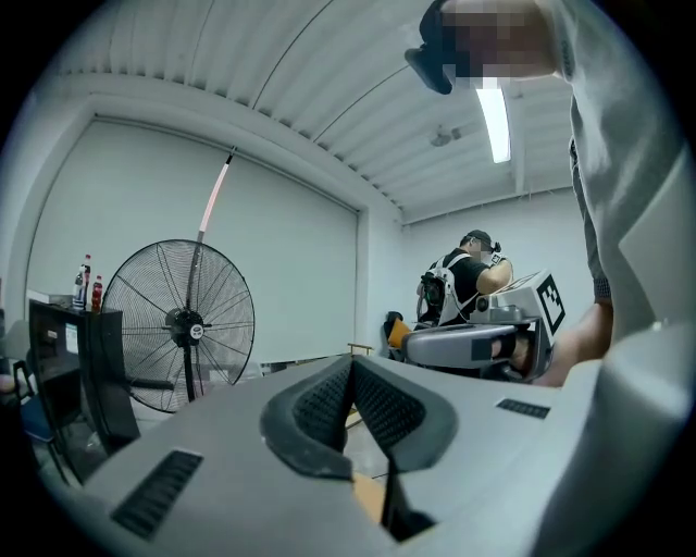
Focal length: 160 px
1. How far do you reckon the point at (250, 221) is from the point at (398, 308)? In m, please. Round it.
2.2
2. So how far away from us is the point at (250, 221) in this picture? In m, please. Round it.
1.3
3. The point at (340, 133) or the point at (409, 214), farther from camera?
point at (409, 214)
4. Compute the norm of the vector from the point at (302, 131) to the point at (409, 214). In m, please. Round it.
2.0
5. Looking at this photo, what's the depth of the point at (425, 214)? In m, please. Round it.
2.4
